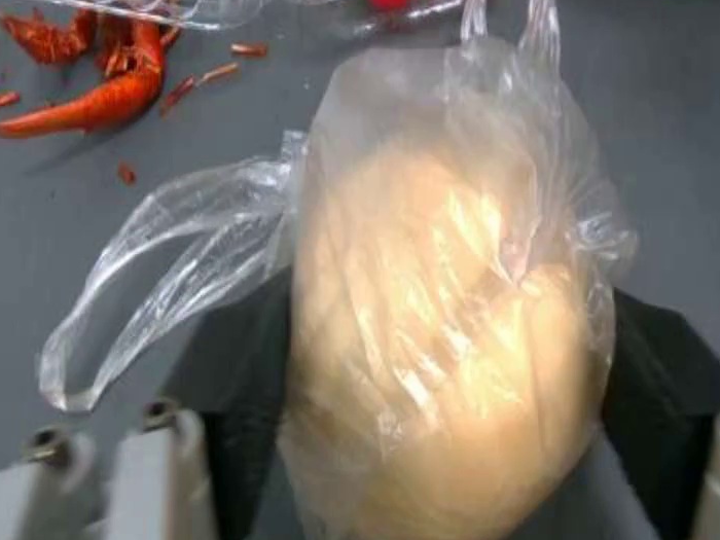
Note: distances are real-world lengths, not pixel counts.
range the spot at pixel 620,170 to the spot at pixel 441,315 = 10.5 centimetres
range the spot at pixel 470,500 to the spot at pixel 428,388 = 1.7 centimetres
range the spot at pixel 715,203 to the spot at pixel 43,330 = 20.7 centimetres
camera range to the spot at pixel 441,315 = 9.0 centimetres
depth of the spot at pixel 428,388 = 8.7 centimetres
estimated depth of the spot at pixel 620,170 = 16.1 centimetres
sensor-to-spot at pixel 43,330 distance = 15.2 centimetres
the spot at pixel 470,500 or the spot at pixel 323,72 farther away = the spot at pixel 323,72
